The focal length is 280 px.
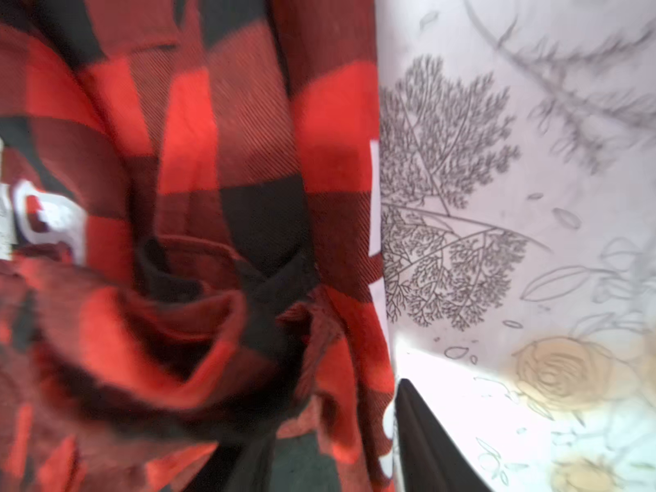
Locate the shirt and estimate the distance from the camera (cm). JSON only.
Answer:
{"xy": [202, 149], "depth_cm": 9.5}

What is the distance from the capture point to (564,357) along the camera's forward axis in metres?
0.093

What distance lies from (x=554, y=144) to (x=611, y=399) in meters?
0.082

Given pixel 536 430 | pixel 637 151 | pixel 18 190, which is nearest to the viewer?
pixel 637 151

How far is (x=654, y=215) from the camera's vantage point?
7.8 cm

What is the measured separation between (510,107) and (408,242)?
0.053 metres

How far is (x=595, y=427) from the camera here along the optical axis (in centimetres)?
9.4

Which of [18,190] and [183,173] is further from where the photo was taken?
[18,190]

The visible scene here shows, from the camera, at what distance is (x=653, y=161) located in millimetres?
76

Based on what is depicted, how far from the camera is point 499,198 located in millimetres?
92

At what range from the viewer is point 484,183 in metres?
0.092

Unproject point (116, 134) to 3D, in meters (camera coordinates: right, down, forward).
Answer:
(-0.090, -0.045, 0.119)

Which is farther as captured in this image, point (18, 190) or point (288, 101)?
point (18, 190)

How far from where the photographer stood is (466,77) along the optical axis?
89 millimetres

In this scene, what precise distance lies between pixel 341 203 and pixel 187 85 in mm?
64

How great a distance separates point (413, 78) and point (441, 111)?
0.015m

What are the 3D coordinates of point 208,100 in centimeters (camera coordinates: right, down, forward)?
(-3.9, -4.4, 9.0)

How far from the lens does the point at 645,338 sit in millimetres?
84
